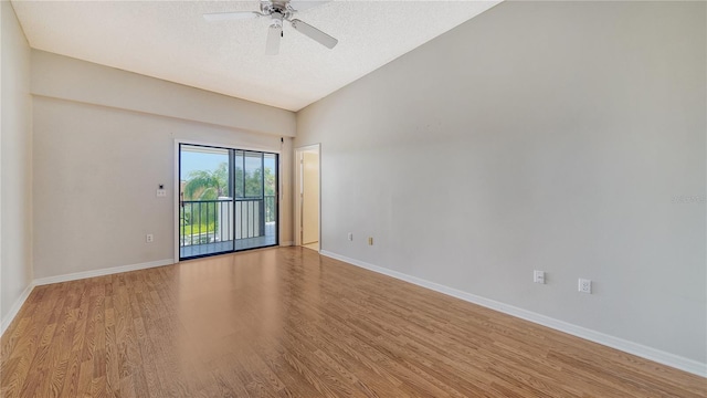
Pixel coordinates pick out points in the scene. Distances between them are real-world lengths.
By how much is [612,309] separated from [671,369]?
0.43 metres

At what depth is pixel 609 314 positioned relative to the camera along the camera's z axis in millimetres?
2080

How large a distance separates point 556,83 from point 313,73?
3.01 metres

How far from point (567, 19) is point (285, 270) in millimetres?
4273

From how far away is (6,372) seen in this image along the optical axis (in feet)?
5.55

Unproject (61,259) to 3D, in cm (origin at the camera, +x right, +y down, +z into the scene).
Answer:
(-383, 79, 340)

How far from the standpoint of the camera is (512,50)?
257cm

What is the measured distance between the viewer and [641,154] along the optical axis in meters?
1.95

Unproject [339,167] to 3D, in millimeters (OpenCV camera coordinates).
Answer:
(-247, -564, 4652)

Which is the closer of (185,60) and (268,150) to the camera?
(185,60)

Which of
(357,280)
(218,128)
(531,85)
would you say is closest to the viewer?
(531,85)

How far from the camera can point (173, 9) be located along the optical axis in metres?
2.48

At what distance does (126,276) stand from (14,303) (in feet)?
3.57

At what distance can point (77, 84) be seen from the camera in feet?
11.1

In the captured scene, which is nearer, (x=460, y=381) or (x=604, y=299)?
(x=460, y=381)

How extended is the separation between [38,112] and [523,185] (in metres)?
5.71

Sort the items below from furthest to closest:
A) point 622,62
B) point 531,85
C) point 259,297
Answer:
1. point 259,297
2. point 531,85
3. point 622,62

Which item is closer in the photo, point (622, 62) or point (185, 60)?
point (622, 62)

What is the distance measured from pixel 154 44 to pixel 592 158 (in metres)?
4.66

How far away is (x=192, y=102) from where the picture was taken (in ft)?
14.0

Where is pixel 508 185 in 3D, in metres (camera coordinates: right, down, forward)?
(1.56, -0.14, 2.62)

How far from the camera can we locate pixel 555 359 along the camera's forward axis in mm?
1901

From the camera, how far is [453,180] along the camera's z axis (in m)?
3.04
